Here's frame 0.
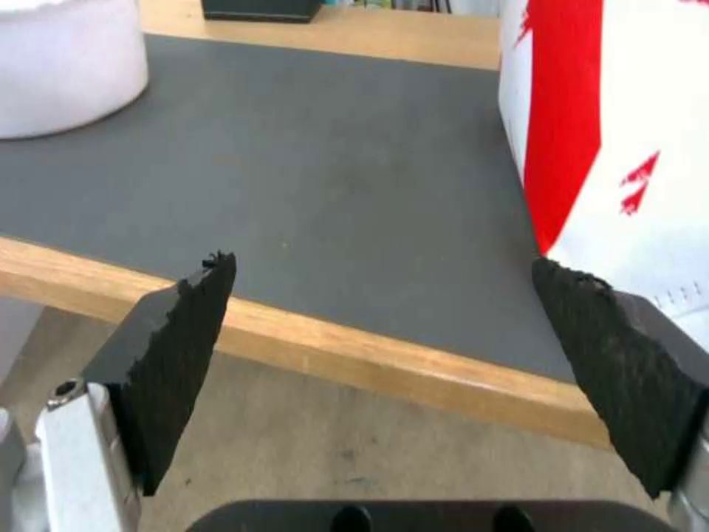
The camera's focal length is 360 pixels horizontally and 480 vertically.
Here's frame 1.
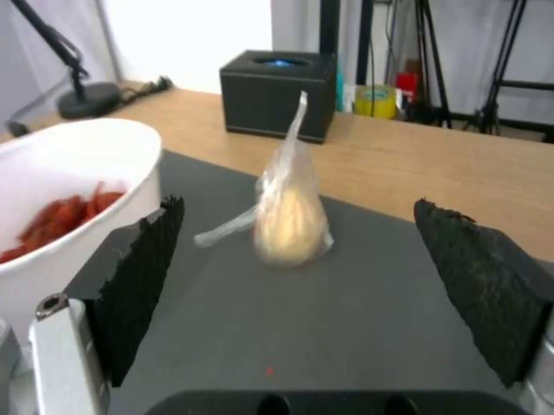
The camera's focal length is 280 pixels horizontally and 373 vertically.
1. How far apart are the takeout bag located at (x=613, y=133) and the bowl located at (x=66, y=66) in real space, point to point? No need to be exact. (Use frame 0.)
18 inches
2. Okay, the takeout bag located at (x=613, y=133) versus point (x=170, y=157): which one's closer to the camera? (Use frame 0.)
The takeout bag located at (x=613, y=133)
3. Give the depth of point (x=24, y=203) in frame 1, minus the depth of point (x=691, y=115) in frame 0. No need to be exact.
8 inches
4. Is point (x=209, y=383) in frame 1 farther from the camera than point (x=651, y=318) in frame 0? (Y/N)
Y
